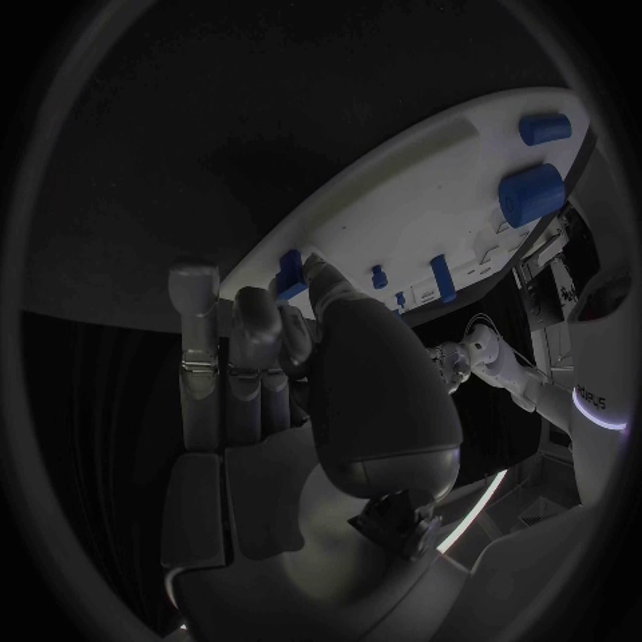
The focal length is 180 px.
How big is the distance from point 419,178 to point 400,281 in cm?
12.7

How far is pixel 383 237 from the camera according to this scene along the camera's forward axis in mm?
117

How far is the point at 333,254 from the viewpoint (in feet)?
0.414

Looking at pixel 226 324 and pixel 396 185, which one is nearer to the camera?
pixel 396 185

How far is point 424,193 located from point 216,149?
0.114 metres

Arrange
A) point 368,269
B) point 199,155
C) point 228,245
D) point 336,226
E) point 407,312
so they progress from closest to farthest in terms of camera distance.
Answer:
point 199,155
point 336,226
point 228,245
point 368,269
point 407,312

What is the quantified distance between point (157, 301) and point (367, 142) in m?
0.223

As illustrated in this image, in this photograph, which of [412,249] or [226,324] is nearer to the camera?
[412,249]

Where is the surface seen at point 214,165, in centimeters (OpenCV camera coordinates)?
(-5.2, -6.3, 7.0)

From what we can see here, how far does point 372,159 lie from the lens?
0.078 metres

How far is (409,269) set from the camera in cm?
17.0

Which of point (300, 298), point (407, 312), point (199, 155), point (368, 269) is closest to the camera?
point (199, 155)

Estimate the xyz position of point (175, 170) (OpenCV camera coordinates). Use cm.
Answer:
(-7.2, -6.2, 6.3)

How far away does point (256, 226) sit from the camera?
0.375 feet

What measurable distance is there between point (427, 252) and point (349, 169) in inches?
4.06

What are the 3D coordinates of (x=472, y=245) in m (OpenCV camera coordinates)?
(0.197, -0.075, 0.168)

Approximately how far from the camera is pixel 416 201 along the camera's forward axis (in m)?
0.089

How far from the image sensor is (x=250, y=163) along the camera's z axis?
7.6 centimetres

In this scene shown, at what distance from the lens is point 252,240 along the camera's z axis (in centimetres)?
12.4

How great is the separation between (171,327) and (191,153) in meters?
0.221

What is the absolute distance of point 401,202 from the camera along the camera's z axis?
90 mm

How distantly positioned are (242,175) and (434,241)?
0.492 feet
